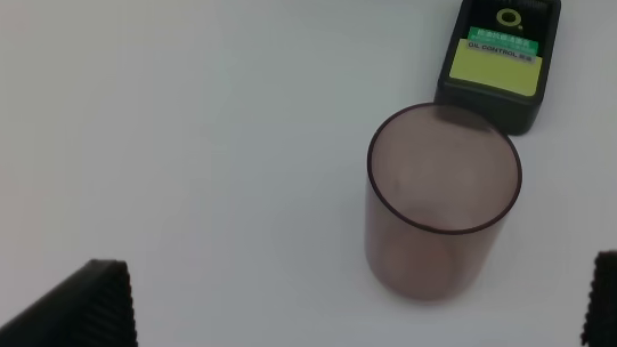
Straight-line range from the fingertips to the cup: 24.5 cm.
